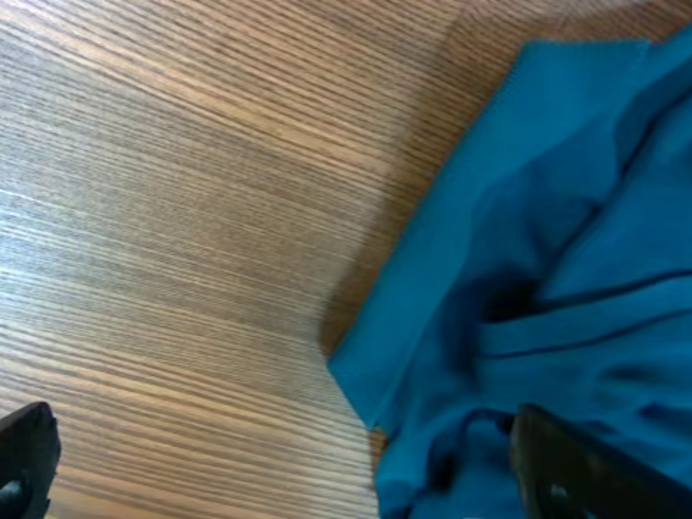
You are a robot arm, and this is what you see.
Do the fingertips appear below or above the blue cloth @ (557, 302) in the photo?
below
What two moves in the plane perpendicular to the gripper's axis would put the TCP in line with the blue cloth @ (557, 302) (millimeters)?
right by 122 mm; down by 37 mm
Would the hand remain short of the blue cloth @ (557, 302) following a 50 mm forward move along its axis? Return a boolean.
true
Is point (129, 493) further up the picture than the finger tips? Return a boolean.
false
